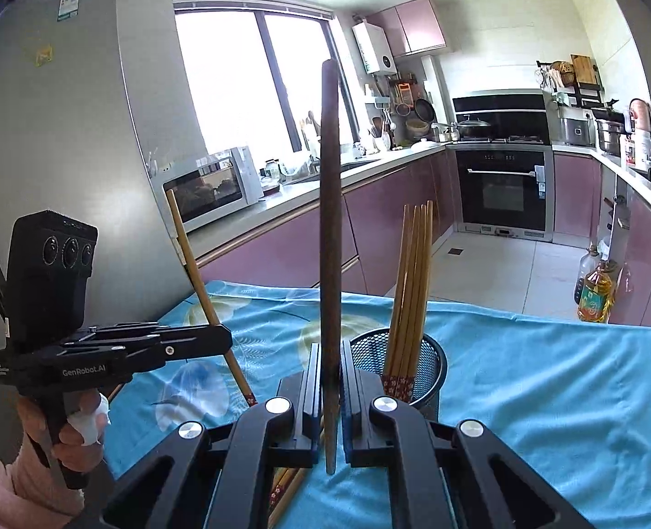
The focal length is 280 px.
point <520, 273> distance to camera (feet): 4.9
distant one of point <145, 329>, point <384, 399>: point <145, 329>
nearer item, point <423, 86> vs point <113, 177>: point <113, 177>
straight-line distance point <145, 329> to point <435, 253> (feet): 6.9
